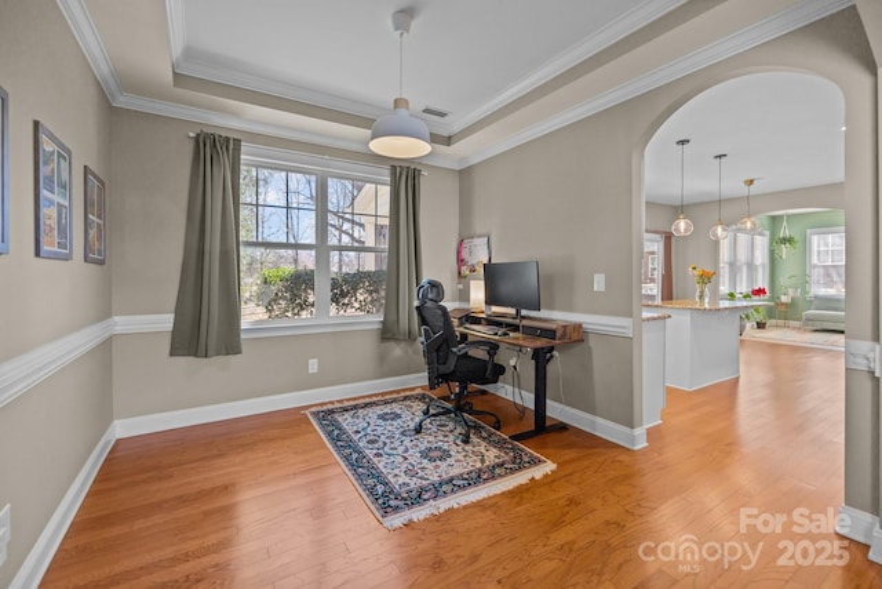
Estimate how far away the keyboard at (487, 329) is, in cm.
343.0
